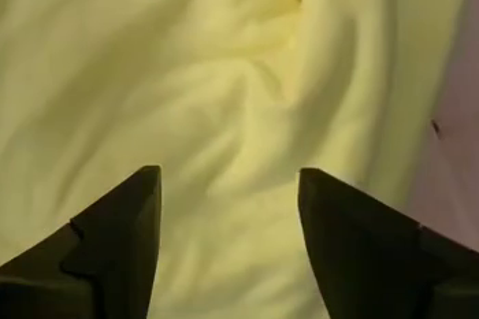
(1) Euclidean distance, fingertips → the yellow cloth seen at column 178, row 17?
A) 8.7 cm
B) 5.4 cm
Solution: A
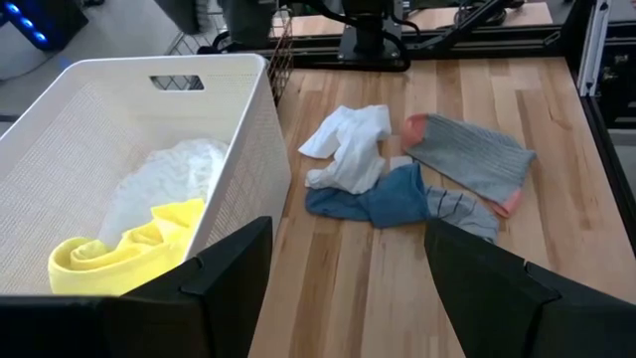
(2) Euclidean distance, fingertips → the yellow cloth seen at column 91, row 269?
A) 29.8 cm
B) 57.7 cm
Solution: A
